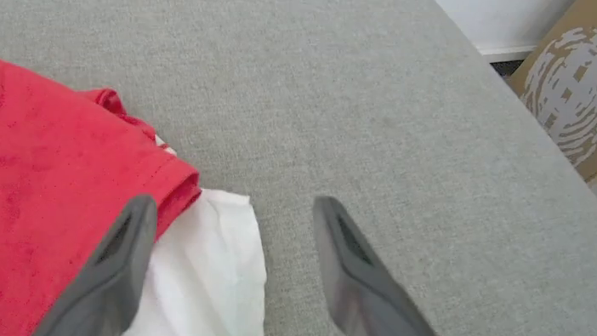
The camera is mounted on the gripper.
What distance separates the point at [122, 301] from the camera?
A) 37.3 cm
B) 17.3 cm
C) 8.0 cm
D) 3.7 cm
C
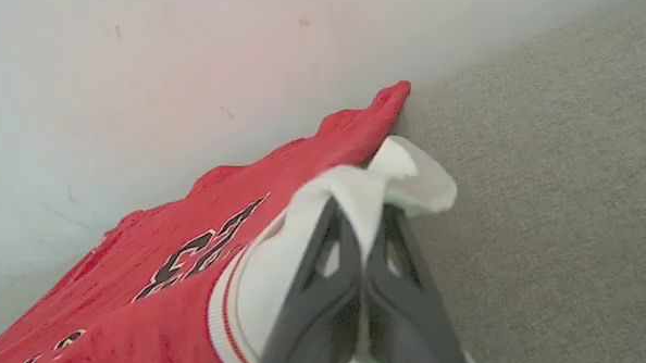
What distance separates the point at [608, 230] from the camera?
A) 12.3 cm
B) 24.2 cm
B
